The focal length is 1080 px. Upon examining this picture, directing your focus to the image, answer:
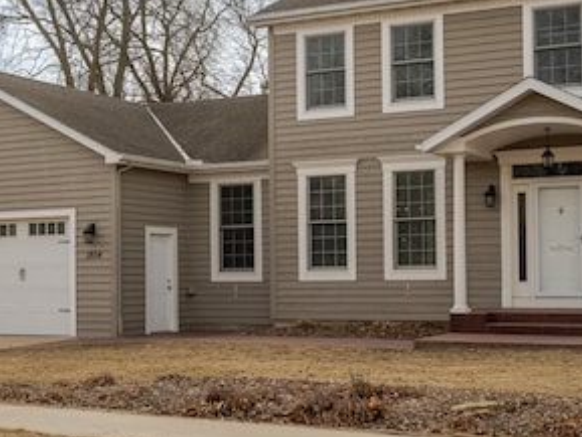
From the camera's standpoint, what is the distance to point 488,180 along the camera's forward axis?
706 inches

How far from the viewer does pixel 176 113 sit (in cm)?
2468

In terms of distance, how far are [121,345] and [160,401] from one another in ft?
23.5

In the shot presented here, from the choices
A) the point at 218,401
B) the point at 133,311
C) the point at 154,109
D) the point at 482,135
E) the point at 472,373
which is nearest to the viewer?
the point at 218,401

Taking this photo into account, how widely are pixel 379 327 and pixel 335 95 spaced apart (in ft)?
14.1

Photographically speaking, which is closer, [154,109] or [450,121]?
[450,121]

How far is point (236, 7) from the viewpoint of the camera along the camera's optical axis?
35.3 meters

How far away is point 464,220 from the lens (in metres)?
17.4

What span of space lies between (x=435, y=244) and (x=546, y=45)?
3.90m

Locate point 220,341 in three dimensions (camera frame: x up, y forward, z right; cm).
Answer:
(-200, 1787, -114)

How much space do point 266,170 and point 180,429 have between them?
11.9 metres

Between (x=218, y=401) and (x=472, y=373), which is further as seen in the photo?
(x=472, y=373)

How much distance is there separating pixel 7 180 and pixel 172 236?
10.8 feet

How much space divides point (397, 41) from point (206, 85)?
16846 millimetres

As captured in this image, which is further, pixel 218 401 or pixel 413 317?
pixel 413 317

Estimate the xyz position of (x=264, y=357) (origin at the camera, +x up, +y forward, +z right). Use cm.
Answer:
(-193, 1520, -35)

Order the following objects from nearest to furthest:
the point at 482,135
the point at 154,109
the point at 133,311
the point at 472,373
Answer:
the point at 472,373, the point at 482,135, the point at 133,311, the point at 154,109

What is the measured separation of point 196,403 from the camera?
10.6 m

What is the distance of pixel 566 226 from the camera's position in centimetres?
1719

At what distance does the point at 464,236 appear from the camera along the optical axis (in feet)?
57.0

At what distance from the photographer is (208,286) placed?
847 inches

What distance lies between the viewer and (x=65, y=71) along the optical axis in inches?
1313

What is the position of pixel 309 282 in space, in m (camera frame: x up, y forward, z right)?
(-1.17, 19.68, 0.34)
